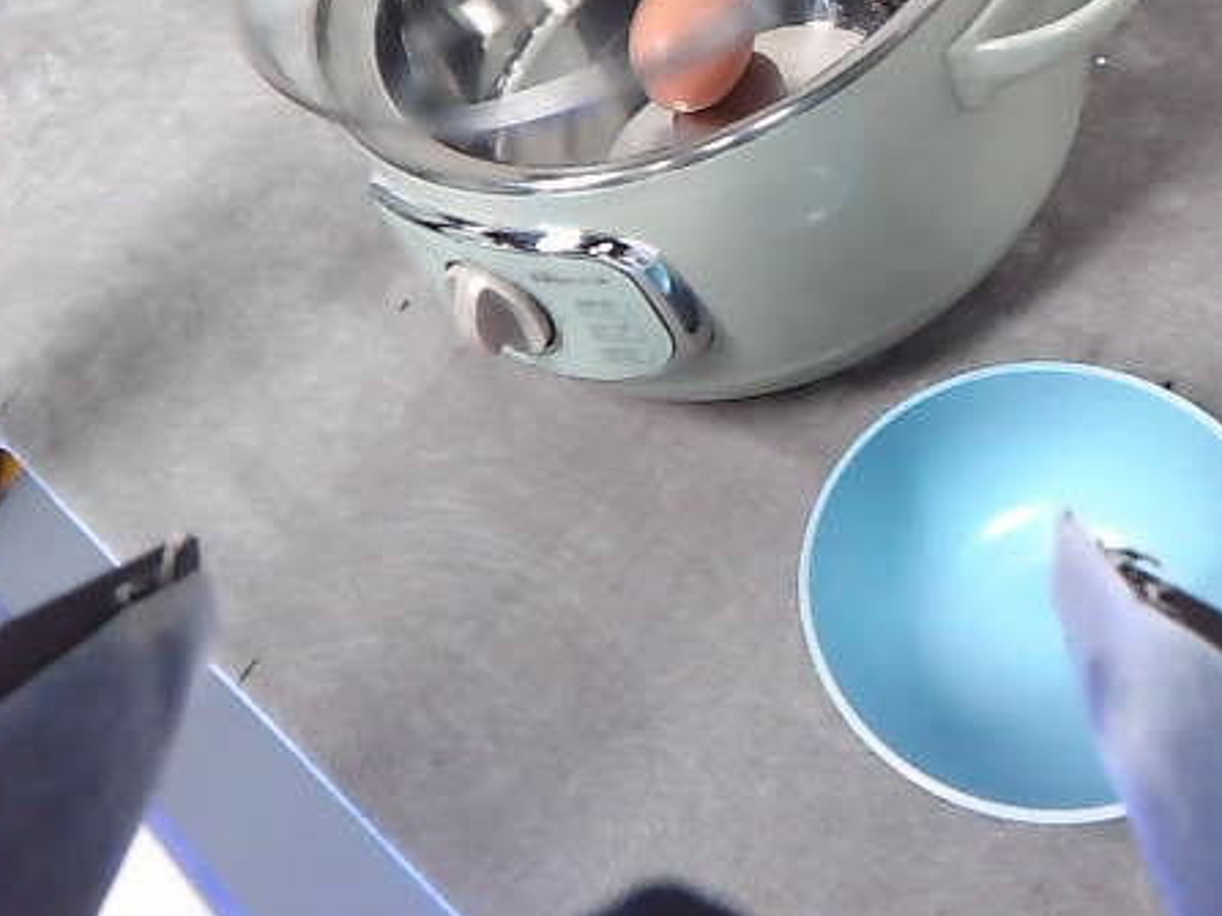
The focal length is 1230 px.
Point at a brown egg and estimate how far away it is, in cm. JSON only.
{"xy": [693, 34], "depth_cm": 41.6}
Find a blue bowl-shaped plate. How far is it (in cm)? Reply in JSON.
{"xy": [936, 643], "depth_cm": 35.2}
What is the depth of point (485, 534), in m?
0.444
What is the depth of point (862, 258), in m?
0.361
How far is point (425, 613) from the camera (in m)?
0.434
